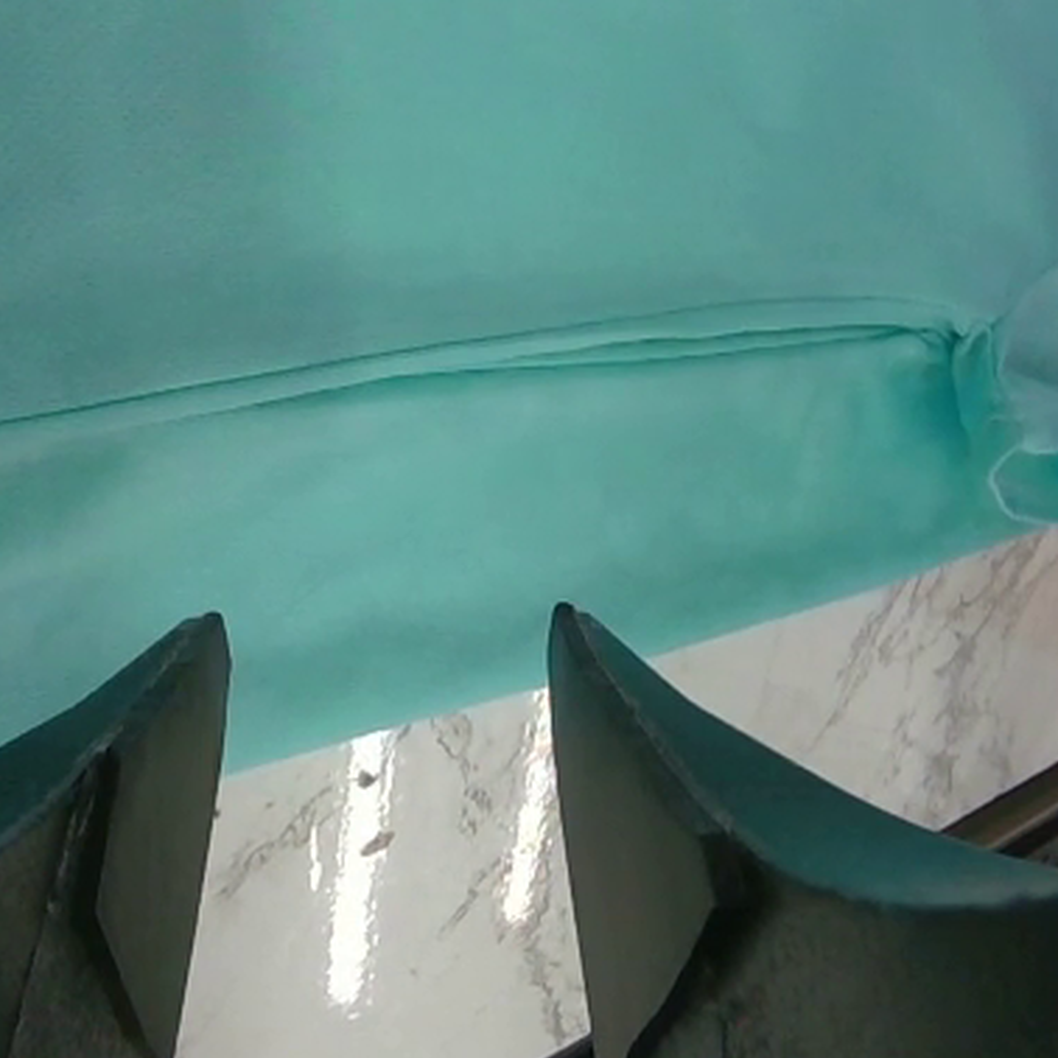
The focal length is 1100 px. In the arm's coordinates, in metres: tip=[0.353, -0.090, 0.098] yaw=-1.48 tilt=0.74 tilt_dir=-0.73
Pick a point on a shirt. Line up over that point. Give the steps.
Shirt: at (323, 155)
Going straight down, the gripper lands at: (137, 443)
Error right in the picture ≈ 0.042 m
Error up in the picture ≈ 0.052 m
Picture right, in the arm's axes = (cos(yaw), sin(yaw)) = (cos(-1.48), sin(-1.48)) = (0.091, -0.996)
Picture up, in the arm's axes = (-sin(yaw), cos(yaw)) = (0.996, 0.091)
Move = error right × picture right + error up × picture up = 0.042 × (0.091, -0.996) + 0.052 × (0.996, 0.091) = (0.056, -0.037) m
New position = tip + move = (0.353, -0.090) + (0.056, -0.037) = (0.409, -0.127) m
Length of the move = √(0.056² + (-0.037)²) = 0.067 m
Lined up before moving (within 0.02 m)? 0.067 ≥ 0.02, so no
